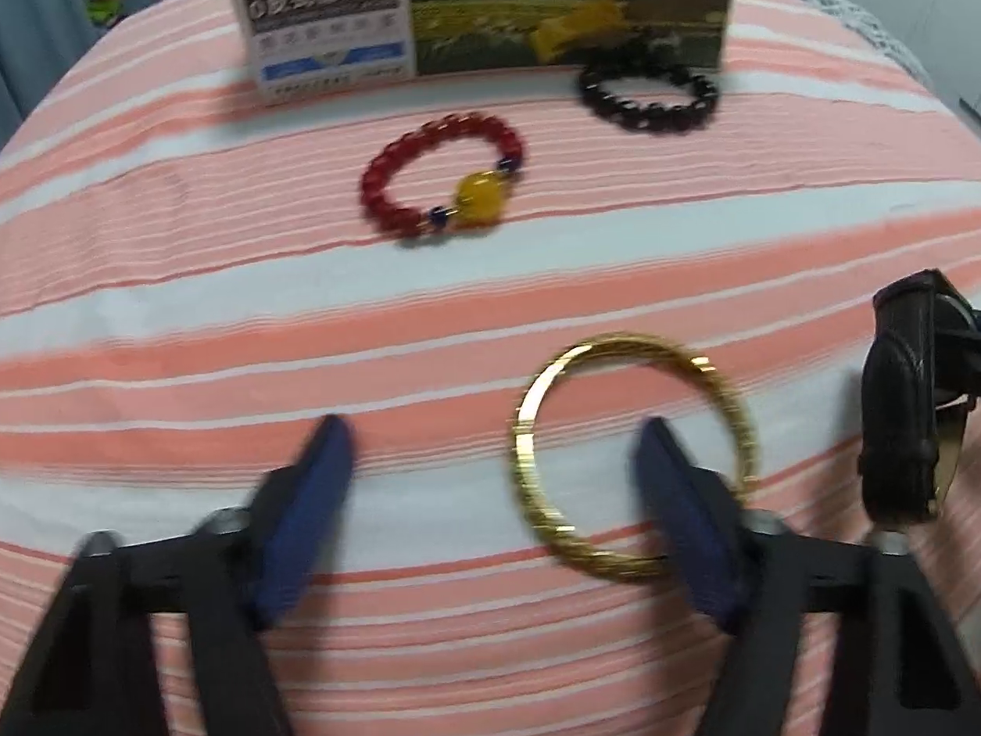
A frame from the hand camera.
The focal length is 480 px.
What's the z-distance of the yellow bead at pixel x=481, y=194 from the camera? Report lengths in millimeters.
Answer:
Roughly 163 mm from the viewpoint.
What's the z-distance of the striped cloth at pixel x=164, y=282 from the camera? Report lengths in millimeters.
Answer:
Roughly 153 mm from the viewpoint.
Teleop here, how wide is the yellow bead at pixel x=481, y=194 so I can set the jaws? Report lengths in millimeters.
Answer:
Close to 17 mm.
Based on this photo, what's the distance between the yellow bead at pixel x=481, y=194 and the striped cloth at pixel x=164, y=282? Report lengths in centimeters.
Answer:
The distance is about 12.5 cm.
